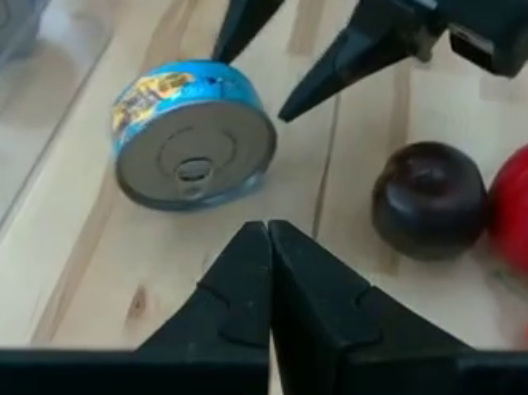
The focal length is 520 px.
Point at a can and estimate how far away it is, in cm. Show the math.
Position in the image: (193, 136)
Opposite edges: (114, 143), (271, 125)
Span in the image = sqrt((271 - 114)**2 + (143 - 125)**2) = 158 px
Physical span ~ 7.8 cm
Distance = focal length * physical span / span in the image = 520 * 7.8 / 158 = 25.7 cm
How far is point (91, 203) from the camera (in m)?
0.308
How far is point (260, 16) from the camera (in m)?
0.286
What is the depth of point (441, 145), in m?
0.257
